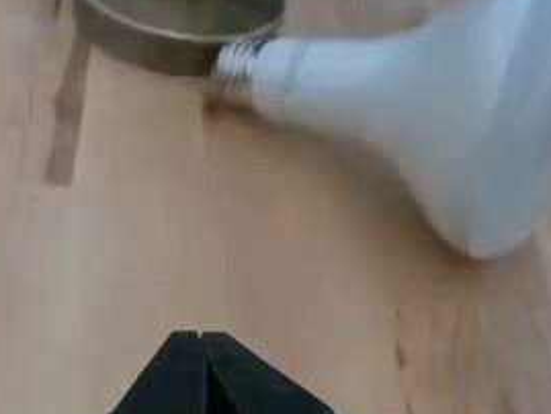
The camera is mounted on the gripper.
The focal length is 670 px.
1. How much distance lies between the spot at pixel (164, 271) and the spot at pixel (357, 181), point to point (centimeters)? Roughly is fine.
9 cm.
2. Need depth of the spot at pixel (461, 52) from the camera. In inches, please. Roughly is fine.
9 in.
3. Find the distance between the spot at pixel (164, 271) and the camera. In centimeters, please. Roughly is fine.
21 cm.
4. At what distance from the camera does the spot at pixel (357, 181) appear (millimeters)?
267 mm.
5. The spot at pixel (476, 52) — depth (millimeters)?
219 mm.
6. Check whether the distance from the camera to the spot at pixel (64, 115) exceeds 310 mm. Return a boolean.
False
